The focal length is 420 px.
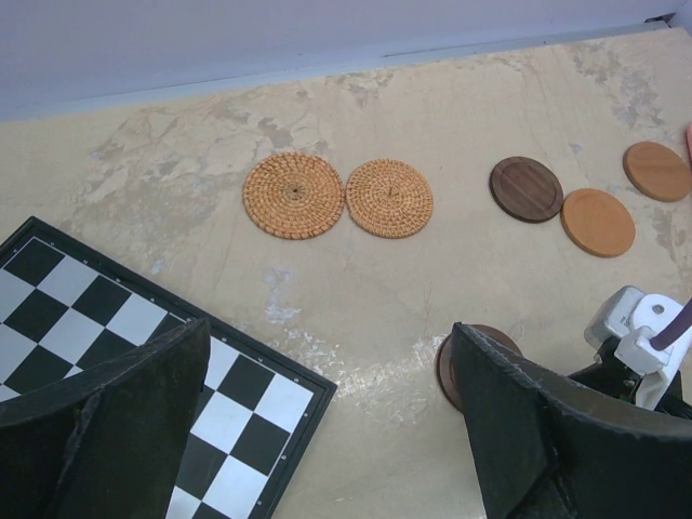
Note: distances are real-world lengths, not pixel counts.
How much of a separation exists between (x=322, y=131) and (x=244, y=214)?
14.1cm

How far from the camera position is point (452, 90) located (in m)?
0.550

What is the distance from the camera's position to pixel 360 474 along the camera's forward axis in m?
0.350

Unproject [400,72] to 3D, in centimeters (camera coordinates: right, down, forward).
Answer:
(6.2, -24.8, 54.9)

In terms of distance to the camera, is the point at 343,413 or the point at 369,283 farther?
the point at 369,283

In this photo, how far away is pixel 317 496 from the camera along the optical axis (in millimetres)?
338

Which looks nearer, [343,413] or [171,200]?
[343,413]

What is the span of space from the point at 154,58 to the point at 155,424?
49.3 cm

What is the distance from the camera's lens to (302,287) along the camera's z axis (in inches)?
16.14

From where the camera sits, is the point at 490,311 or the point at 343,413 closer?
the point at 343,413

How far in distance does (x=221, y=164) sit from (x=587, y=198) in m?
0.426

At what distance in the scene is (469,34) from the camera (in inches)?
23.40

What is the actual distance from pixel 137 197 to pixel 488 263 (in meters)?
0.369

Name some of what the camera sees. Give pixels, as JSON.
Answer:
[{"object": "dark coaster", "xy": [446, 371]}]

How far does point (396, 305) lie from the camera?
41.6 centimetres

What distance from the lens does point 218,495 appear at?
0.311 m

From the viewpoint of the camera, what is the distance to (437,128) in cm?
51.9

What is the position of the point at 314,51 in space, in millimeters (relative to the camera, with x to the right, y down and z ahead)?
(-50, -271, 537)
